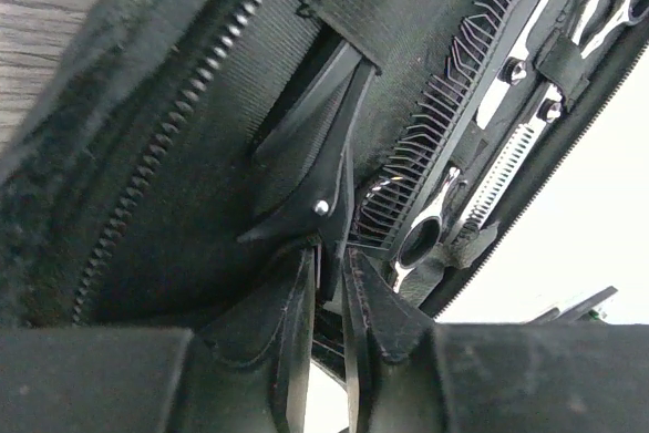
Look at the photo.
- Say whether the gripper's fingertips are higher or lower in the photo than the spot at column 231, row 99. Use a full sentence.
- In the photo, the gripper's fingertips appear lower than the spot at column 231, row 99.
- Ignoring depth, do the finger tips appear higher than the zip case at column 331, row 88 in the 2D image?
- No.
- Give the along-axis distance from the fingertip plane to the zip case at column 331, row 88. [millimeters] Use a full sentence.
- Along the tool axis, the zip case at column 331, row 88 sits beyond the tool tip by 8 millimeters.
